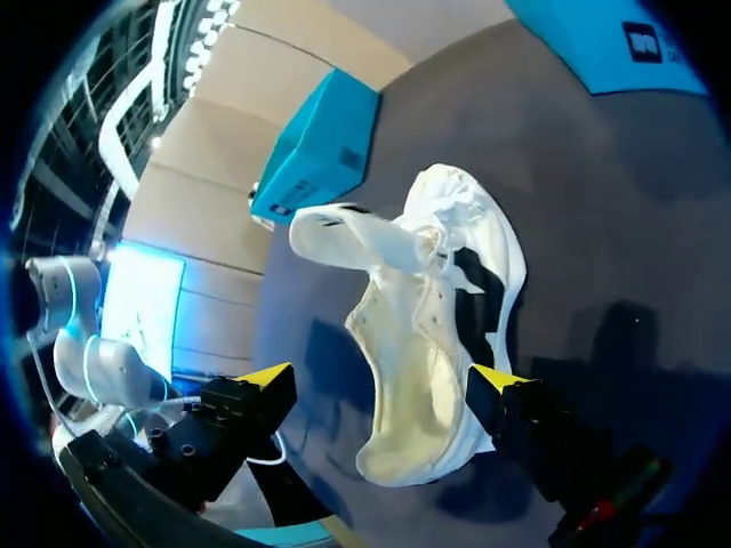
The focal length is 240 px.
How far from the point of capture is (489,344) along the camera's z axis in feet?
0.522

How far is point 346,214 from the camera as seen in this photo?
100mm

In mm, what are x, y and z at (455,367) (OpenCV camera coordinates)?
(42, 49, 126)

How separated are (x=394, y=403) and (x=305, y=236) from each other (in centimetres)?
12.8

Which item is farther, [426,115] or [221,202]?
[221,202]

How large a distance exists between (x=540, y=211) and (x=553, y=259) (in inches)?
1.91

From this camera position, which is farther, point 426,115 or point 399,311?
point 426,115

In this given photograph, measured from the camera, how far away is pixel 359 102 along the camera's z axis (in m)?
0.430

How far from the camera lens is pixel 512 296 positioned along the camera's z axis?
0.179m

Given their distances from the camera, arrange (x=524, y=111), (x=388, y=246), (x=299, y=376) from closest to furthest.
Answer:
(x=388, y=246) < (x=524, y=111) < (x=299, y=376)

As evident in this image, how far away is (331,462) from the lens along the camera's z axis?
32.2 cm

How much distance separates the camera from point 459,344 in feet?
0.433

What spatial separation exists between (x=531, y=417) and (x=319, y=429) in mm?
417

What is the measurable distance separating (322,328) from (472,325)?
1.053ft

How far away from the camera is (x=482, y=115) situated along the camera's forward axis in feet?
0.808

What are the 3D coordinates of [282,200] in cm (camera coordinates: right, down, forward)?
(-23.3, -18.9, 50.8)

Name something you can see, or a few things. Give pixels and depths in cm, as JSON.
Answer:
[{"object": "shoe", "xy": [440, 331], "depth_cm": 13.0}, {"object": "tongue", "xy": [344, 234], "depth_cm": 13.8}]

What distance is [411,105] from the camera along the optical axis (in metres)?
0.367
